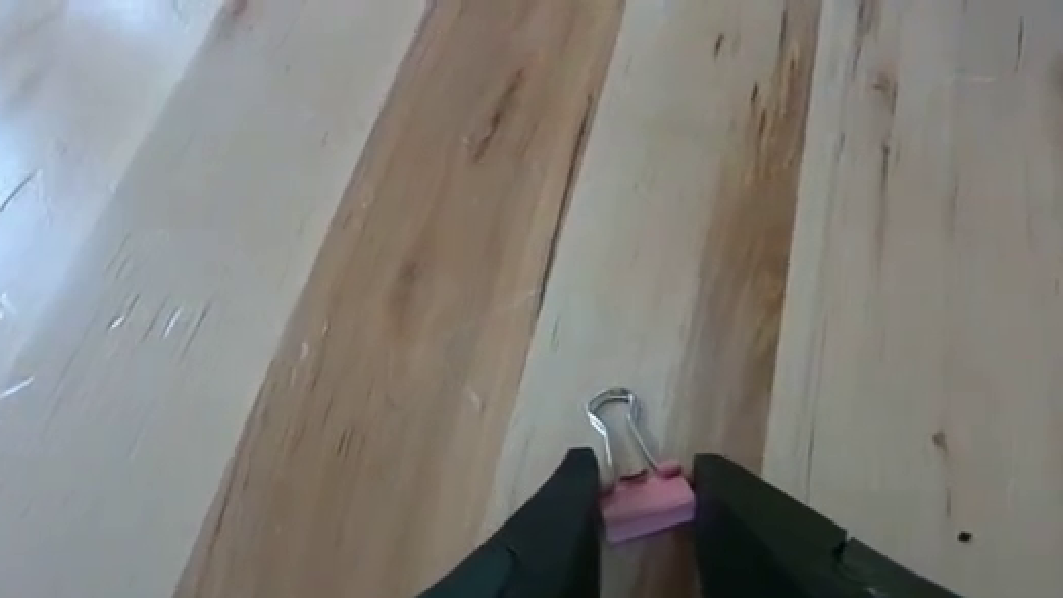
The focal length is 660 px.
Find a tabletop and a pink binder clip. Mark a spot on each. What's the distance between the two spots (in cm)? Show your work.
Tabletop: pixel (349, 307), depth ≈ 12.0 cm
Pink binder clip: pixel (645, 501), depth ≈ 10.7 cm
Difference in the image plane ≈ 6.2 cm
Depth difference = 12.0 - 10.7 = 1.3 cm
Distance = √(difference in the image plane² + depth difference²) = √(6.2² + 1.3²) = 6.3 cm
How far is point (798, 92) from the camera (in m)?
0.140
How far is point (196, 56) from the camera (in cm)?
13.8
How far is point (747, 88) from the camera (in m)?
0.140
